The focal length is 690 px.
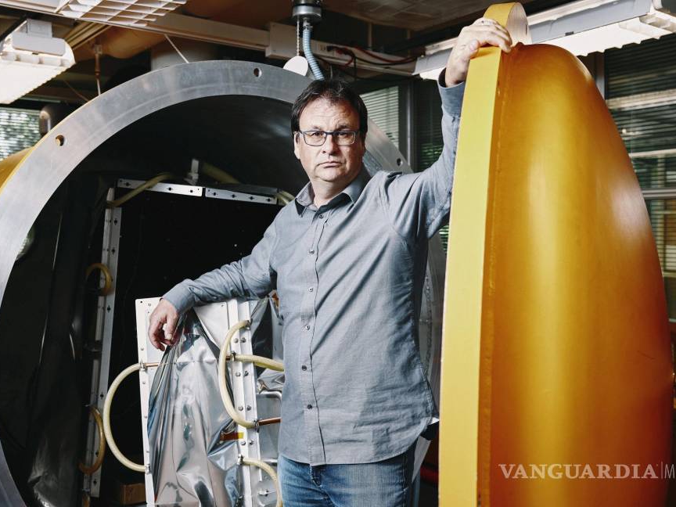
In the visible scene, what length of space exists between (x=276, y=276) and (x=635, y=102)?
278 cm

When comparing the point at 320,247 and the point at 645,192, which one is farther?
the point at 645,192

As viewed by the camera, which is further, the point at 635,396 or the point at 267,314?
the point at 267,314

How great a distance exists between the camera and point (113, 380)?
9.22 ft

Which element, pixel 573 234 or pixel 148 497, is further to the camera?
pixel 148 497

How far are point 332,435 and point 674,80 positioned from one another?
312 centimetres

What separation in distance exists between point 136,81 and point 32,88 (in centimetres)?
217

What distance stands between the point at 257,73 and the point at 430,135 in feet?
9.83

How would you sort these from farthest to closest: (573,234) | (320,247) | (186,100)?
1. (186,100)
2. (320,247)
3. (573,234)

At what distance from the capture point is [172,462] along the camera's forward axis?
2.46m

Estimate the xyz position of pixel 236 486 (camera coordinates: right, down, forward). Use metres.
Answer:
(-0.36, 0.82, 2.44)

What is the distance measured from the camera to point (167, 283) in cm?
293

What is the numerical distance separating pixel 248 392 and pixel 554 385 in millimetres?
1452

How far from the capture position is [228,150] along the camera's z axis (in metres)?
3.00

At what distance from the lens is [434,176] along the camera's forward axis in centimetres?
165

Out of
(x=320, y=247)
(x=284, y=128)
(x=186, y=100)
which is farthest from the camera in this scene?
(x=284, y=128)

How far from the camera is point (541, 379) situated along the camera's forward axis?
47.9 inches

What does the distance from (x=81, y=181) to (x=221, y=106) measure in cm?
65

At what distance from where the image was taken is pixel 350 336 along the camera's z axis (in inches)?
69.1

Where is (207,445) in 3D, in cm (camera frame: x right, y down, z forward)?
(-47, 69, 247)

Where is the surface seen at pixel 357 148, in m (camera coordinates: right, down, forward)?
(0.05, -0.29, 1.91)

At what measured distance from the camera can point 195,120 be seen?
2.62 metres

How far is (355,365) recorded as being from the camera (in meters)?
1.74
